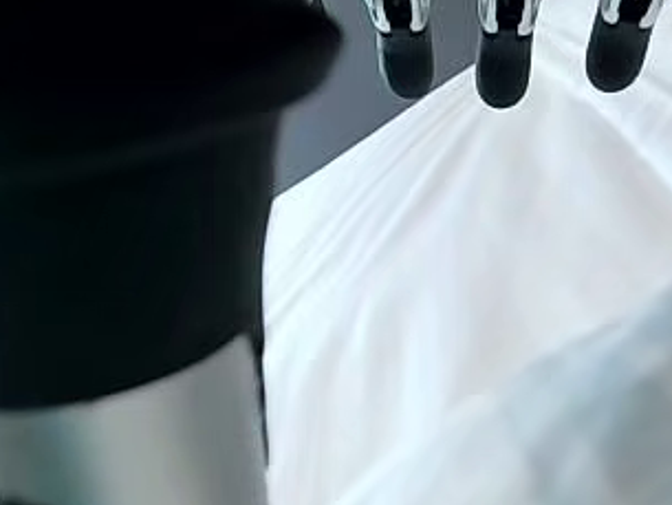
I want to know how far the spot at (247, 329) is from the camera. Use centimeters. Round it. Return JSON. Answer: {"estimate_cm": 8}
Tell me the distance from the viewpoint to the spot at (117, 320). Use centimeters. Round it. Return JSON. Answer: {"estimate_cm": 7}
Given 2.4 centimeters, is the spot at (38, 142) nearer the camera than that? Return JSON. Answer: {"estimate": false}
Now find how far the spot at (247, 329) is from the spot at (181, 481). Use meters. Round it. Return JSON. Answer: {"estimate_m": 0.02}
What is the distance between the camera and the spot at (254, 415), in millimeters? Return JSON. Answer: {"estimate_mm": 82}
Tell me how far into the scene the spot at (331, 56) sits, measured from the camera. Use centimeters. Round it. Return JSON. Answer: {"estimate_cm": 7}
